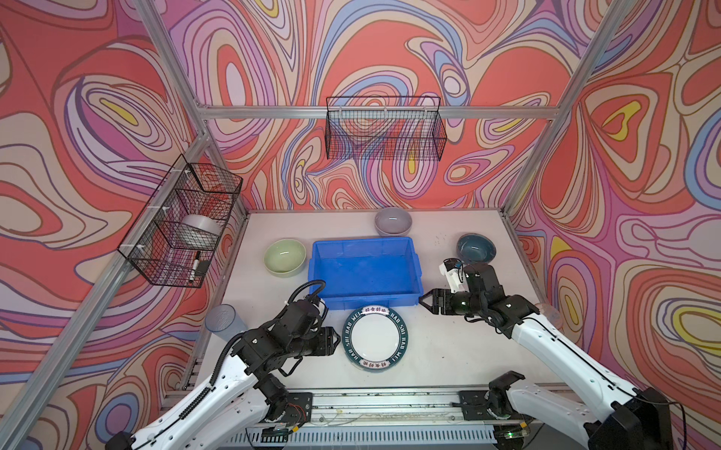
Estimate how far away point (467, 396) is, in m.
0.761
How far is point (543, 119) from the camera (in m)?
0.955
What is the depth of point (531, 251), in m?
1.119
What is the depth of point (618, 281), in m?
0.727
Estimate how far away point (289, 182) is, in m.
1.165
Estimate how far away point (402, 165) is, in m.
1.118
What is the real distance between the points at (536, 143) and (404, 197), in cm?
53.9
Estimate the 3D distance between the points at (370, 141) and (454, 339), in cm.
75.9
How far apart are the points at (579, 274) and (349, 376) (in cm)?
77.3
